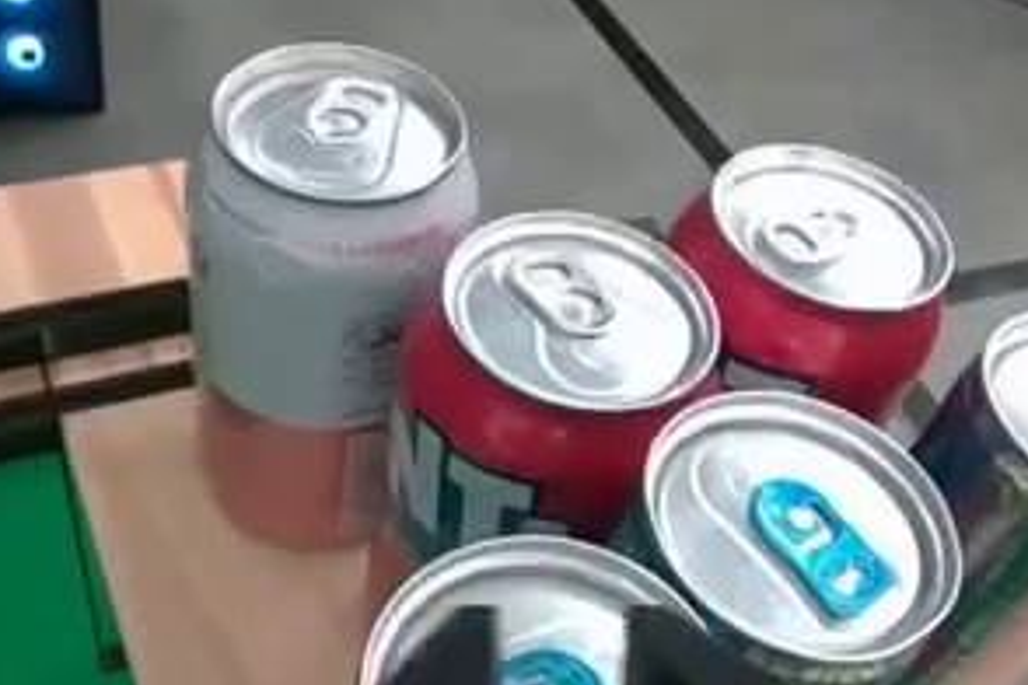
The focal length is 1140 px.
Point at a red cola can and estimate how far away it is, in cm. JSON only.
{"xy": [812, 239], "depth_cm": 24.1}
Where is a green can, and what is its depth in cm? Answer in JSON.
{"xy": [557, 585], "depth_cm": 16.4}
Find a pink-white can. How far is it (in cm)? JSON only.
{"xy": [330, 179], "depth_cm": 22.8}
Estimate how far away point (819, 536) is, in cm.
17.6
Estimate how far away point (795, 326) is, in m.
0.230
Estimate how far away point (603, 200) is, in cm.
201.5
